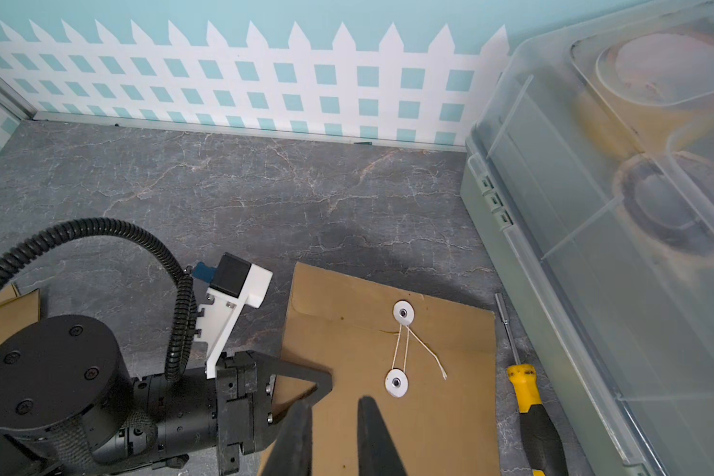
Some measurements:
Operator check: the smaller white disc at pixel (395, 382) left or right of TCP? Right
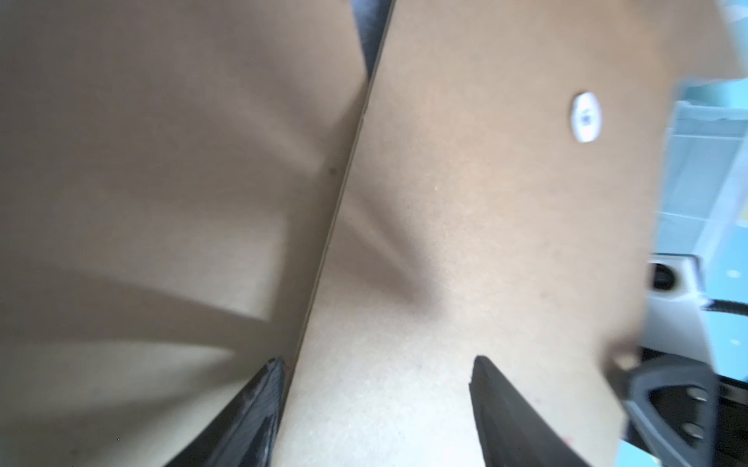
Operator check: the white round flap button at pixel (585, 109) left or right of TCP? Right
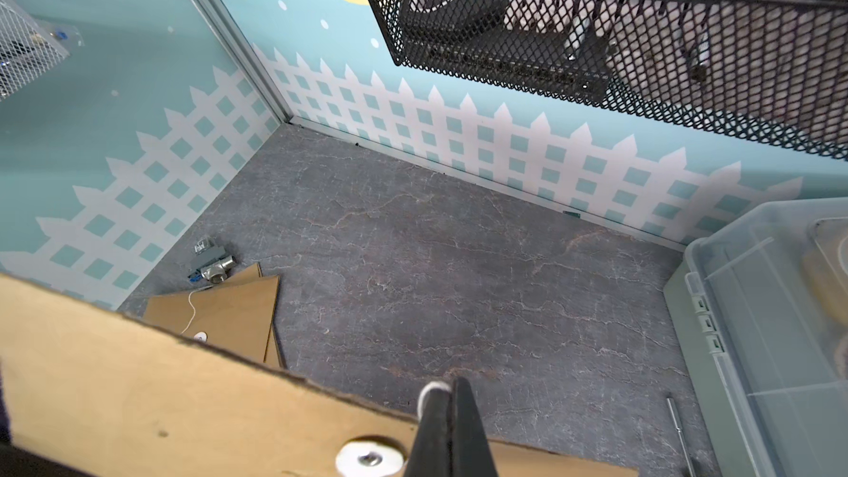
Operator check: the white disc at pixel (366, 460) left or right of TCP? Left
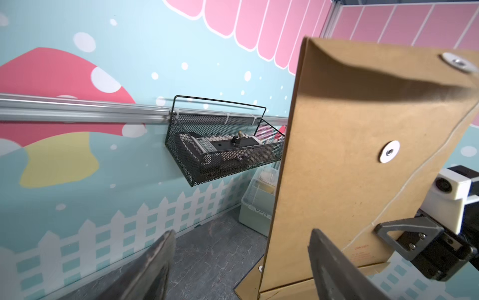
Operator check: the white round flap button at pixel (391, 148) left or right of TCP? Right
